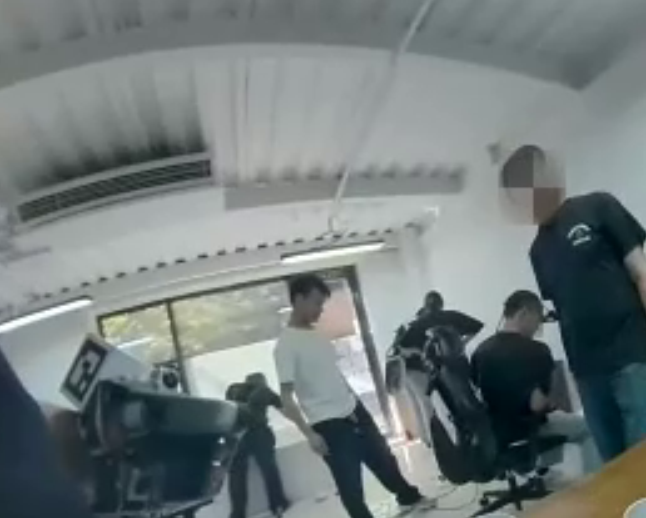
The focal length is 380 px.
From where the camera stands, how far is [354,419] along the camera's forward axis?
2.254 metres

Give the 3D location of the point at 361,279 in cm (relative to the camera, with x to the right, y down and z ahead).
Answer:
(50.1, 25.6, 520.1)

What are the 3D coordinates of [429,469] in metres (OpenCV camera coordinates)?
(0.835, 1.828, 2.911)

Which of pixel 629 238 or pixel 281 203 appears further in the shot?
pixel 281 203

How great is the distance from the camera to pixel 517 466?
57.33 inches

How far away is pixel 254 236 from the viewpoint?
15.581 feet

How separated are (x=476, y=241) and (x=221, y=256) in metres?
3.030

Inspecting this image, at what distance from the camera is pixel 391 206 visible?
4.599 meters

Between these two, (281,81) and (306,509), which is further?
(306,509)

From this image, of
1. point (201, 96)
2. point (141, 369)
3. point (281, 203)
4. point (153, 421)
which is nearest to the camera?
point (153, 421)

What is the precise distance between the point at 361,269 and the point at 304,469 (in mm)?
2745

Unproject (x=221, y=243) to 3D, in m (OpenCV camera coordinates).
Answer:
(-1.158, -0.188, 4.752)

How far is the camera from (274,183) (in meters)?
3.688

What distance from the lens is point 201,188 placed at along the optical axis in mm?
2788

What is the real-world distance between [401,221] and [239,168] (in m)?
2.396

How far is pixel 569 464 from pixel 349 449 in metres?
1.422

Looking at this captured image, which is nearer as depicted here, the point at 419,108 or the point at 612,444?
the point at 612,444

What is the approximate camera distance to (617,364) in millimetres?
890

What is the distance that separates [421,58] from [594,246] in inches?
63.98

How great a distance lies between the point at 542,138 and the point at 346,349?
3416mm

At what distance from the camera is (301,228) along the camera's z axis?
15.909 ft

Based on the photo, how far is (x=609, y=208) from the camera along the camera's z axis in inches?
40.27

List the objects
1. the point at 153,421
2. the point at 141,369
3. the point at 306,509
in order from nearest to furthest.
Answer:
the point at 153,421 < the point at 141,369 < the point at 306,509
